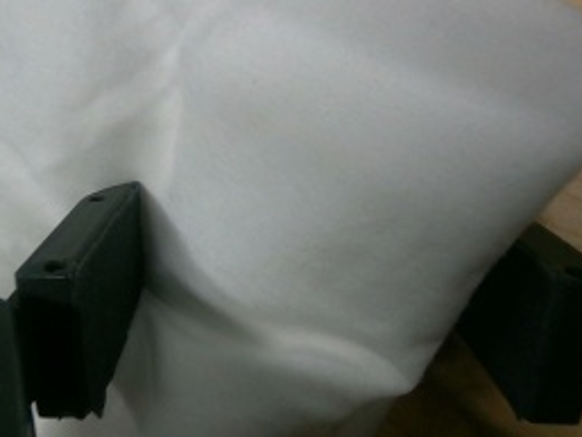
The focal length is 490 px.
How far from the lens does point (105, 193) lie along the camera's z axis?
97 millimetres

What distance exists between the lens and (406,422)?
9.7 centimetres

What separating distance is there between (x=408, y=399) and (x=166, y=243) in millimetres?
54

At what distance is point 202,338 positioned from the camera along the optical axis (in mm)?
90

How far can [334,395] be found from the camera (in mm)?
86

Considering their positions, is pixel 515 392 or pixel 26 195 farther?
pixel 26 195

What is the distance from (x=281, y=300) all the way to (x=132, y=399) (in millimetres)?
36

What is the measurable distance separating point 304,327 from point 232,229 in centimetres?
2.1

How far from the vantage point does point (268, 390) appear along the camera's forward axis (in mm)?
86

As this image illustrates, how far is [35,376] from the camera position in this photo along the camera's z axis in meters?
0.068

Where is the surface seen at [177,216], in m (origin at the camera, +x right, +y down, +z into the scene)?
(-0.022, 0.000, 0.095)

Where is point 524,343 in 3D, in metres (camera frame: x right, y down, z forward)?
(0.034, 0.018, 0.076)

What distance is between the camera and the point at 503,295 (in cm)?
8.2

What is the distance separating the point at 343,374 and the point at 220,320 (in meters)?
0.023

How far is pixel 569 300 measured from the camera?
7.2 cm

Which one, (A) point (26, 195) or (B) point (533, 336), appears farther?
(A) point (26, 195)

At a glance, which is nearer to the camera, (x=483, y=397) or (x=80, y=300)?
(x=80, y=300)
